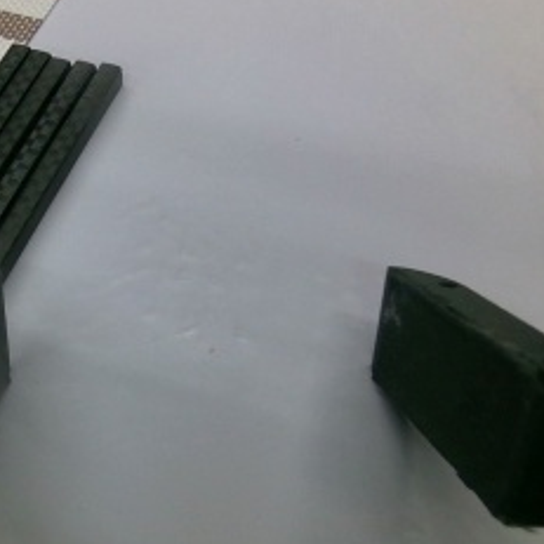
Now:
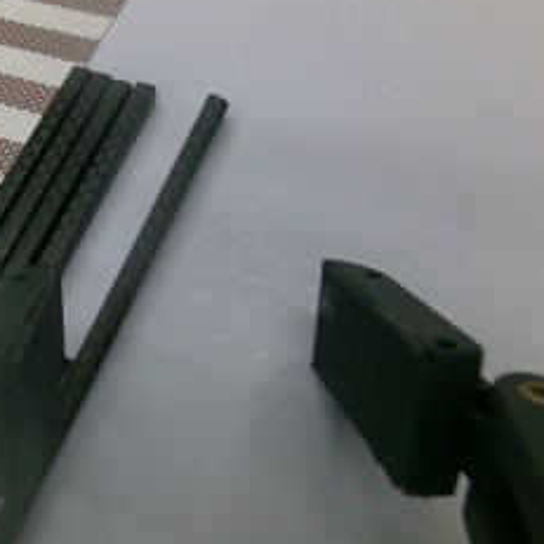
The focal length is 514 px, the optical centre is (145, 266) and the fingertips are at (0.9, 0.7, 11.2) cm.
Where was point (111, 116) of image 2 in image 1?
[48, 94]
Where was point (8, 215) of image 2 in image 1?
out of view
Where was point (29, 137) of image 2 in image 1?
out of view
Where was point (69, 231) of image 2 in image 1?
out of view
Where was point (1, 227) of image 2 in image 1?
out of view
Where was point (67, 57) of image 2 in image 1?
[8, 36]
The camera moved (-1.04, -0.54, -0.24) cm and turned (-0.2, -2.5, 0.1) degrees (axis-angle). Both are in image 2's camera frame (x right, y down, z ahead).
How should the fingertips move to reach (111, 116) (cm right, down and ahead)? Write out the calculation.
Match in image 1: (48, 94)
Lens distortion: small
Without the rotation = (48, 94) rotated by (0.2, 2.5, -0.1) degrees = (71, 93)
Disparity in x = 71 - 111 = -40 px
Pixels from centre = 71 - 145 = -74 px
Depth = (focal length * move right - pixels from centre * move ahead) / disparity = (514 * (-1.04) - (-74) * (-0.24)) / (-40) = (-534.56 - 17.76) / (-40) = -552.32 / (-40) = 13.8 cm
Right of the camera = (x - centre x) * depth / focal length = (111 - 145) * 13.8 / 514 = -0.9 cm
Down from the camera = (y - centre y) * depth / focal length = (116 - 266) * 13.8 / 514 = -4.0 cm
Offset = (right, down, depth) - fingertips = (-0.9, -4.0, 13.8) - (0.9, 0.7, 11.2) = (-1.8, -4.7, 2.6) cm
If I closed now, would that point be between the fingertips? no
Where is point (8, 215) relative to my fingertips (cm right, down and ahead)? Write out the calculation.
Match in image 1: out of view, so can't triangulate
Depth ~ 12.4 cm
Right of the camera = (x - centre x) * depth / focal length = (8 - 145) * 12.4 / 514 = -3.3 cm
Down from the camera = (y - centre y) * depth / focal length = (215 - 266) * 12.4 / 514 = -1.2 cm
Offset = (right, down, depth) - fingertips = (-3.3, -1.2, 12.4) - (0.9, 0.7, 11.2) = (-4.2, -1.9, 1.2) cm
If I closed now, would that point be between the fingertips? no
